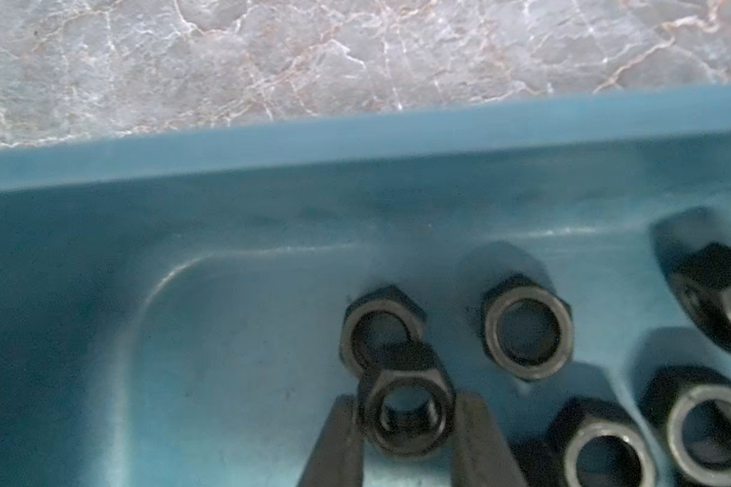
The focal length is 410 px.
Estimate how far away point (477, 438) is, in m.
0.078
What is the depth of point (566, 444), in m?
0.095
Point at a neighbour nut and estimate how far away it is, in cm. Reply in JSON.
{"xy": [708, 423], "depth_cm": 10.0}
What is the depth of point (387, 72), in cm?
12.0
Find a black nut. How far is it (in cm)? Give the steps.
Pixel: (516, 295)
Edges: (501, 368), (550, 292)
Size in pixels = sqrt((550 - 501)**2 + (368 - 292)**2) = 90 px
True size ~ 2.0 cm
Depth = focal length * true size / size in pixels = 410 * 2.0 / 90 = 9.1 cm
